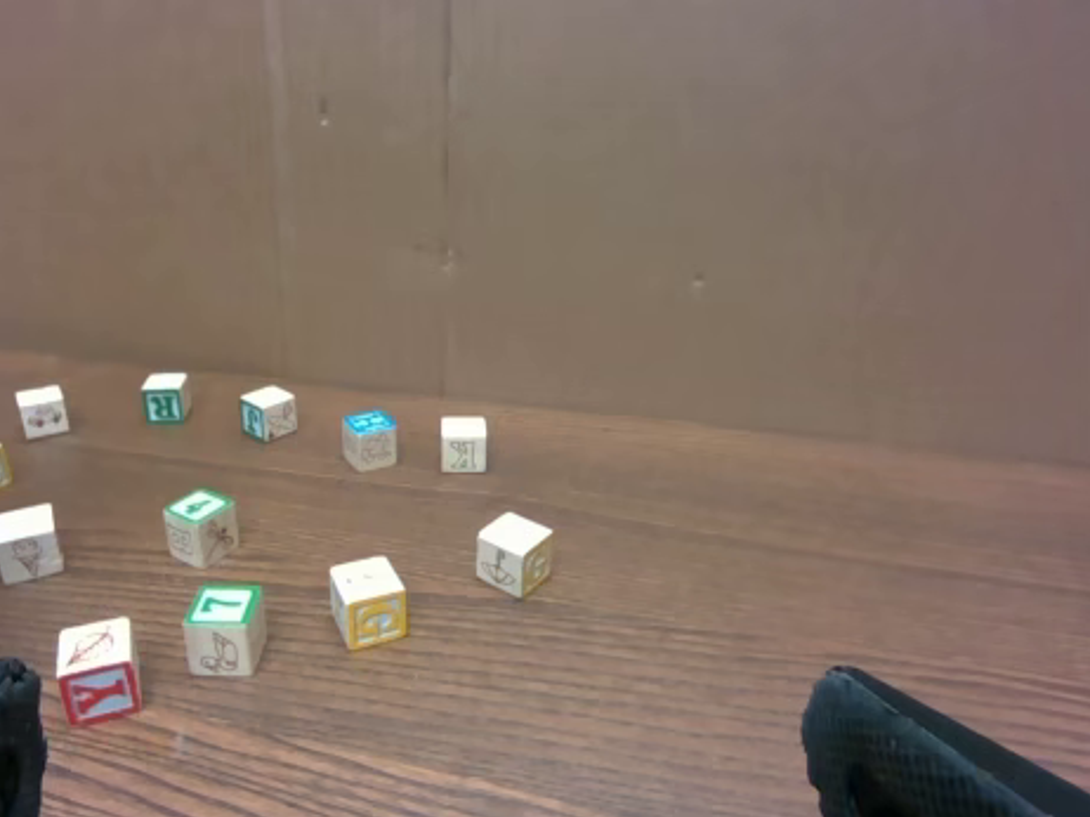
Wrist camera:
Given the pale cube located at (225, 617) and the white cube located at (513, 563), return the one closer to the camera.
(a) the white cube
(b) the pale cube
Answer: b
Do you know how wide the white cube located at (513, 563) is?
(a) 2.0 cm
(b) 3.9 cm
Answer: b
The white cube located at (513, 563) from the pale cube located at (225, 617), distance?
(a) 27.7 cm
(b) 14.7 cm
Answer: b
